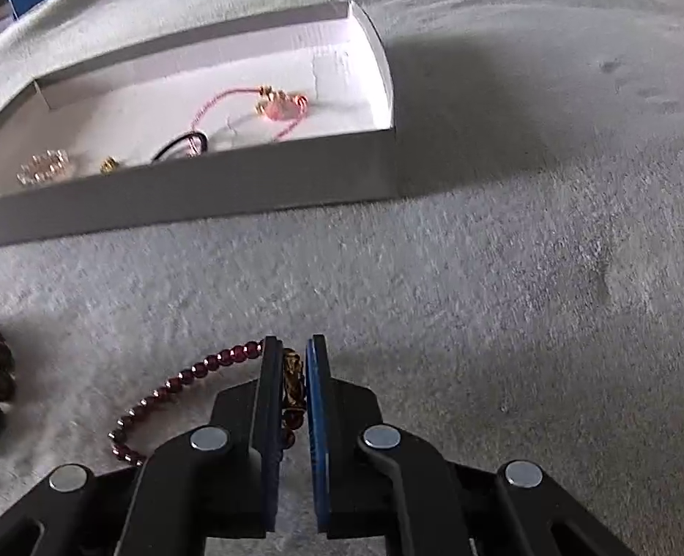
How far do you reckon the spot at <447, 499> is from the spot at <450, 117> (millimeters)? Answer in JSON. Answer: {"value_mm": 220}
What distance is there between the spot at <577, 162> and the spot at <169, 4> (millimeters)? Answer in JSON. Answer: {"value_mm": 570}
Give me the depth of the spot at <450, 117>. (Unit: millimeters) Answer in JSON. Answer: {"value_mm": 241}
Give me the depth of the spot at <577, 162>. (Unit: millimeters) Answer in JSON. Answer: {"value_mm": 205}
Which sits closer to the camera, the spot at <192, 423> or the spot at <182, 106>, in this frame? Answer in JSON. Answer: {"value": "spot at <192, 423>"}
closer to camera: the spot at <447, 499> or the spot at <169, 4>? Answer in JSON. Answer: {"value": "spot at <447, 499>"}
